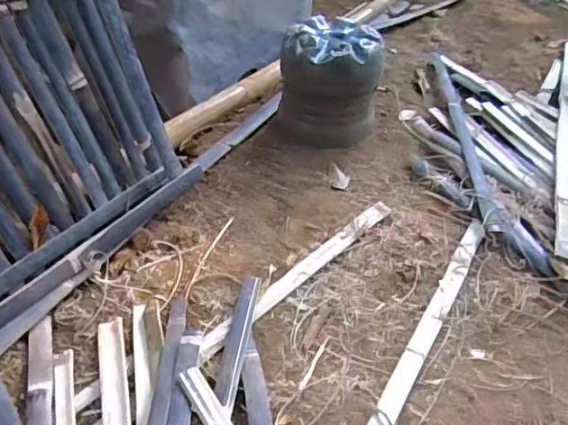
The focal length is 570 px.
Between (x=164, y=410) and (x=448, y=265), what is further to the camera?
(x=448, y=265)

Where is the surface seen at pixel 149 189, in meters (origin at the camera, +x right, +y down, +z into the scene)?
(-0.286, -0.049, 1.196)

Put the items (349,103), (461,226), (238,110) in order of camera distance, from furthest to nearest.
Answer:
(238,110) → (349,103) → (461,226)

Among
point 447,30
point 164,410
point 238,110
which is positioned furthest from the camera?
point 447,30

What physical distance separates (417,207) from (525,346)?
38.3cm

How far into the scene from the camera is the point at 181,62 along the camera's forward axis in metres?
1.509

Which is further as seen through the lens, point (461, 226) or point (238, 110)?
point (238, 110)

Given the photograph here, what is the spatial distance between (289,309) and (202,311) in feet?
0.506

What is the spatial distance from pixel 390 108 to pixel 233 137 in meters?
0.450

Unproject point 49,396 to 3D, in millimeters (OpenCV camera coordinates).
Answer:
(-359, 282, 856)

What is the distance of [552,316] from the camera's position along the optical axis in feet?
3.254

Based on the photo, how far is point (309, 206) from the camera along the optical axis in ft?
4.050

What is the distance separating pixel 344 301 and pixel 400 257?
6.91 inches

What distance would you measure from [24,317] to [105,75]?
49.0 centimetres

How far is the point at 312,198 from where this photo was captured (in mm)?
1253

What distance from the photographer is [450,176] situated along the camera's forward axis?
1.279 meters

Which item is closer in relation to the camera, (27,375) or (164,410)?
(164,410)

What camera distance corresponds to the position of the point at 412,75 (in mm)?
1694

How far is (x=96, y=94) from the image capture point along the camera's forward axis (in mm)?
1119

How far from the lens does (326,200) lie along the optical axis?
1.248 metres

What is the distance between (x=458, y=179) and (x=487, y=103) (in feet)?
1.197

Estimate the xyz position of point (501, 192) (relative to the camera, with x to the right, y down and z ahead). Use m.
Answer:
(0.463, -0.043, 1.216)

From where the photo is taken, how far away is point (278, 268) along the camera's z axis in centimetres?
107.0
